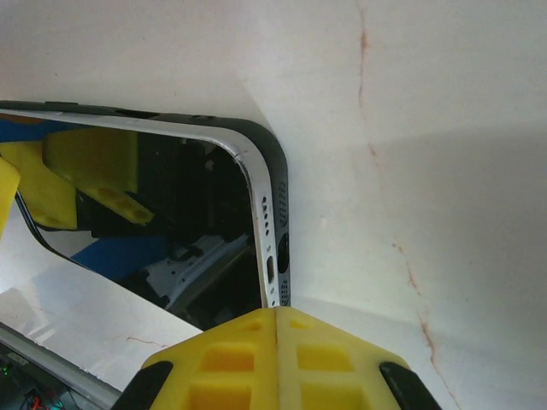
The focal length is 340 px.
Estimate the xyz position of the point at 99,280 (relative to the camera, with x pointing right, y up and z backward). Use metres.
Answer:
(-0.095, -0.042, -0.184)

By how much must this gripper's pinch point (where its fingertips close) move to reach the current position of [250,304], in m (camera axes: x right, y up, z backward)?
(-0.008, 0.004, -0.005)

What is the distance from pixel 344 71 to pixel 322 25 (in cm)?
1.1

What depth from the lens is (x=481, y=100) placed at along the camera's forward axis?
62mm

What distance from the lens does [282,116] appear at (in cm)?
8.5

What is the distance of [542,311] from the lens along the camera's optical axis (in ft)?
0.23

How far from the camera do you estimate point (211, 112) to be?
96mm

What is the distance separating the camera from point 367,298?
9.4cm

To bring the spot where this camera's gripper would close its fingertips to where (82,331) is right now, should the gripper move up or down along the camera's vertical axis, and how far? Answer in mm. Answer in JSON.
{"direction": "down", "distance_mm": 56}

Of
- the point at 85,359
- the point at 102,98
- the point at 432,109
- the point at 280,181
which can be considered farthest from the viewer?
the point at 85,359

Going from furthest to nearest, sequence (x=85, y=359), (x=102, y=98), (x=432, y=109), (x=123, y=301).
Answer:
1. (x=85, y=359)
2. (x=123, y=301)
3. (x=102, y=98)
4. (x=432, y=109)

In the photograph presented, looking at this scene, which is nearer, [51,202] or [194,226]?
[194,226]

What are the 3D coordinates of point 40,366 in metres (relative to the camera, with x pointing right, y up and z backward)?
(-0.234, -0.164, -0.337)

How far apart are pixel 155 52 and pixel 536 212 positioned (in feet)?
0.34

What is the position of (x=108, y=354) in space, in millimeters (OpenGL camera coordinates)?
(-111, -102, -226)

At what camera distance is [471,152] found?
0.217 feet

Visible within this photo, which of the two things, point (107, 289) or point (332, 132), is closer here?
point (332, 132)

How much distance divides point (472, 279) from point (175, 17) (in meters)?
0.10

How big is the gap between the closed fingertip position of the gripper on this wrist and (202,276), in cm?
3.0

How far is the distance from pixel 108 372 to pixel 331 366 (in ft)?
0.76

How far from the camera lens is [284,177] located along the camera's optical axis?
89 millimetres

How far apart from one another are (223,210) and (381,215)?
41 millimetres

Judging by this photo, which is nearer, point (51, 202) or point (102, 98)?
point (102, 98)

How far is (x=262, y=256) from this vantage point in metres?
0.09

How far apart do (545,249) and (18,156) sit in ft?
0.60

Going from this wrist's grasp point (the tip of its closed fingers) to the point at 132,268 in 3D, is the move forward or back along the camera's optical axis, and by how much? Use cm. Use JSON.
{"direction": "forward", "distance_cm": 3.8}

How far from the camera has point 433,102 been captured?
6.6cm
